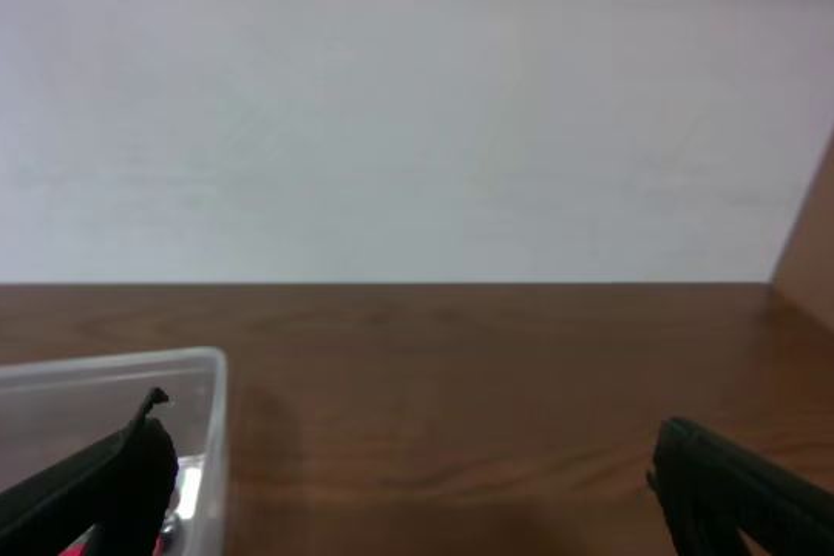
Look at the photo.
remaining end effector advance to the container located at (10,417)?
0.20 metres

Based on this wrist cam shot, is the container located at (10,417) left of where the TCP is now? Yes or no?
yes

